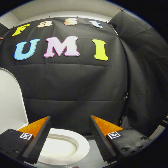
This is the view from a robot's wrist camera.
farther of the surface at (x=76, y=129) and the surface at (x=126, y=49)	The surface at (x=126, y=49)
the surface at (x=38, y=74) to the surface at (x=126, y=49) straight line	108.9 centimeters
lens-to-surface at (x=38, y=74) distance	61.6 centimeters
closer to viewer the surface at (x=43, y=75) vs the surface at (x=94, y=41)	The surface at (x=43, y=75)
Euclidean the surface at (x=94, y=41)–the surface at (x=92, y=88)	59.4 centimeters
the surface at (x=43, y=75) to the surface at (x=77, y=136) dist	63.0 centimeters
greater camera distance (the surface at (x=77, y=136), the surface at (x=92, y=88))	The surface at (x=92, y=88)
